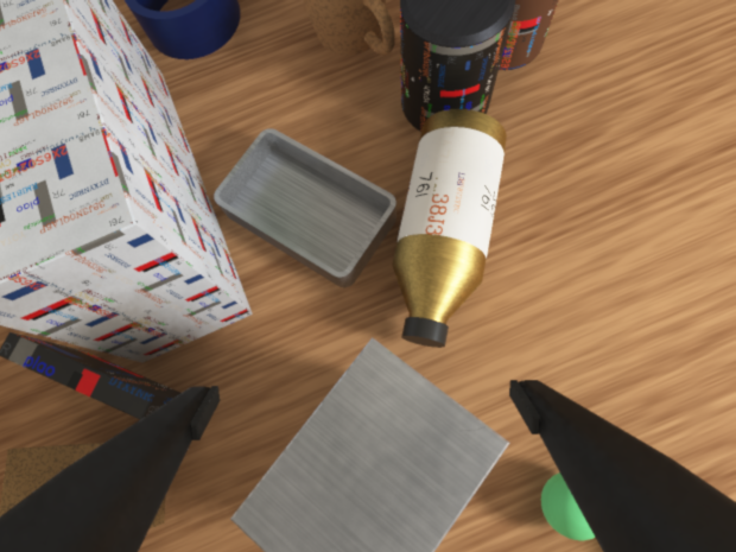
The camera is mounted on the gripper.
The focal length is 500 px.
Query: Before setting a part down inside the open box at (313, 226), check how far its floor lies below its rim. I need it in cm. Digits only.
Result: 2.4
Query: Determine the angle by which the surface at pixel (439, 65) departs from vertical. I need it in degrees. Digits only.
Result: 0
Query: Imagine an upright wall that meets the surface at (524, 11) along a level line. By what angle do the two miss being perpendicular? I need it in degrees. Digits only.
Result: 90
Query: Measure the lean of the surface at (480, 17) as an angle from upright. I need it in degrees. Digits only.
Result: 90
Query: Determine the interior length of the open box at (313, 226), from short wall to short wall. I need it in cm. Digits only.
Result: 12.0
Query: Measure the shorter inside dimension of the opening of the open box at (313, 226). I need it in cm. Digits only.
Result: 6.9
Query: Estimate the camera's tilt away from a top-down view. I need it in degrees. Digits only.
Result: 18
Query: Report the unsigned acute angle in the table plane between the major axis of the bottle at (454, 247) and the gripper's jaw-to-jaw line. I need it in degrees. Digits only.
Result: 76
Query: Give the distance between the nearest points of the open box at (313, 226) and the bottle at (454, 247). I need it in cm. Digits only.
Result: 0.8
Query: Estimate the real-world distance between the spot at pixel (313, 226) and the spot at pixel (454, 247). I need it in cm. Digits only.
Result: 12.6
